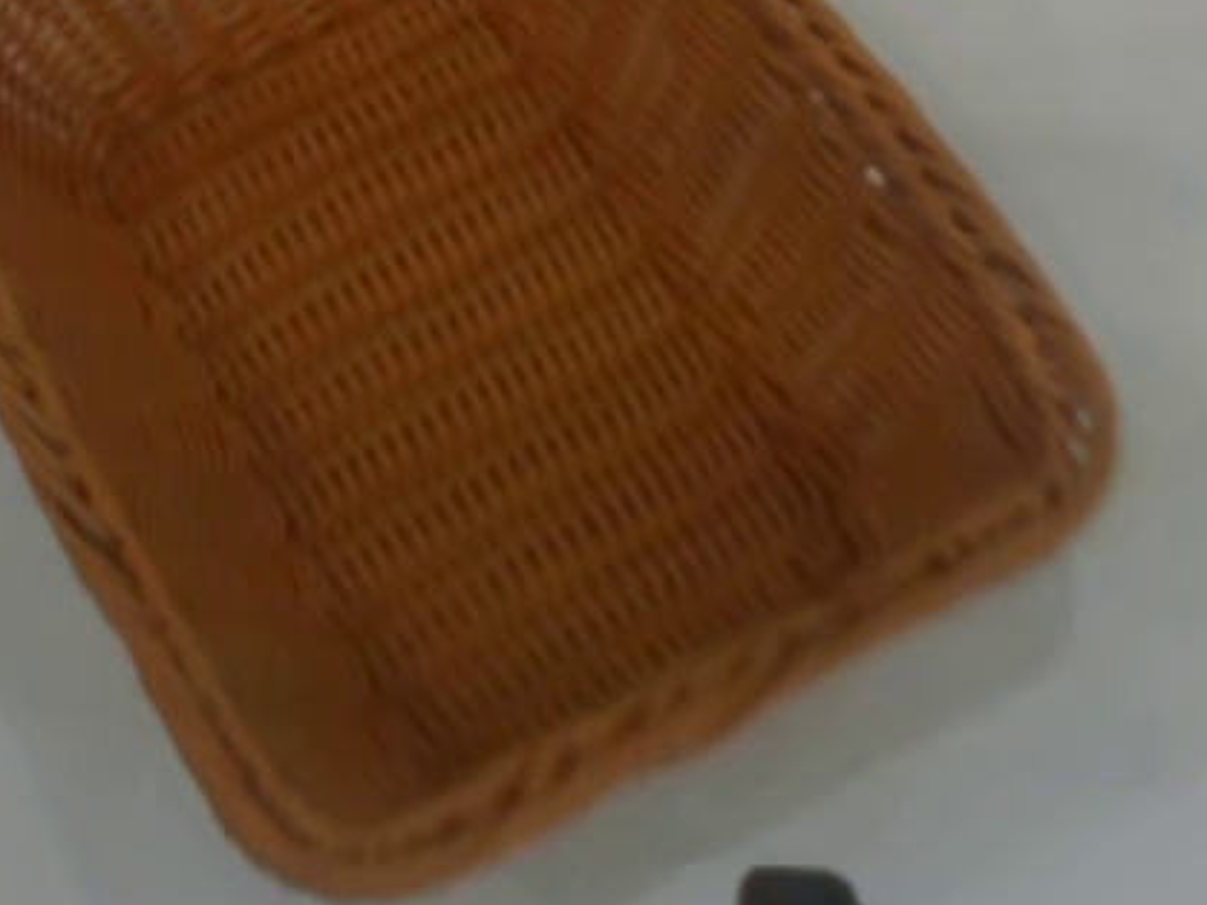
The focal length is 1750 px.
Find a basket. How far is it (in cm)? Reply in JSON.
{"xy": [511, 353], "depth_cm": 44.7}
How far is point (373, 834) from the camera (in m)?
0.31
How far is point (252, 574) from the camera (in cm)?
41.2
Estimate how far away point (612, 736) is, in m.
0.31
